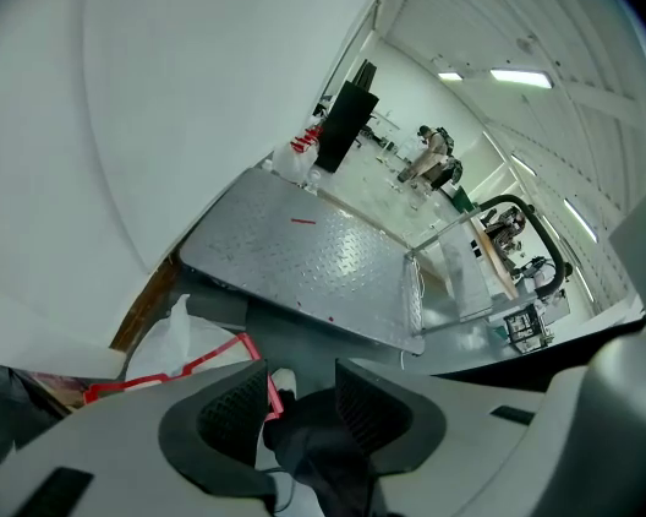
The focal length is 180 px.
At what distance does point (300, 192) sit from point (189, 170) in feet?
1.848

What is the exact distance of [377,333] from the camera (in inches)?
27.39

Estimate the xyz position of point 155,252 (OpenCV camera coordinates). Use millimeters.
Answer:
(-505, -26, 433)

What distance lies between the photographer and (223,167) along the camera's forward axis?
638 mm

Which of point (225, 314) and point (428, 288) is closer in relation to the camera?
point (225, 314)

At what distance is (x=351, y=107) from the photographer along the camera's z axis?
173.0 centimetres

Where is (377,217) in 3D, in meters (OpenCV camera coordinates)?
(0.674, -0.509, 2.255)

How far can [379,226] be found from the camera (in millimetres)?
2018

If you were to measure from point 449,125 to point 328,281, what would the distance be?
241.40 inches

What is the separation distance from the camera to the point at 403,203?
9.954ft

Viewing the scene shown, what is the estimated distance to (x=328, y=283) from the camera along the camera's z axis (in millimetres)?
708

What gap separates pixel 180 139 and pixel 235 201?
1.180ft

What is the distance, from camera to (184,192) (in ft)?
1.540

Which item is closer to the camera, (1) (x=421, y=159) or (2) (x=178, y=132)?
(2) (x=178, y=132)

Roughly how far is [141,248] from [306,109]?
66.76 inches

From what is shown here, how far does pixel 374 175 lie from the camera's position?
10.355ft

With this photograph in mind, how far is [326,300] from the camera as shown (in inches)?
26.16

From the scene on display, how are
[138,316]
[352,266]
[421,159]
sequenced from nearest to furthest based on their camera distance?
[138,316] → [352,266] → [421,159]

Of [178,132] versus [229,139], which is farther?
[229,139]

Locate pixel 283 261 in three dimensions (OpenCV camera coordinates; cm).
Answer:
(-14.5, 1.0, 66.2)

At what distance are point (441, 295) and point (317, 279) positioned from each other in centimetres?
143.5

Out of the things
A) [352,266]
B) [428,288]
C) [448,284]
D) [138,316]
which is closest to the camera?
[138,316]

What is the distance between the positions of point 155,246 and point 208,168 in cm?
32.1
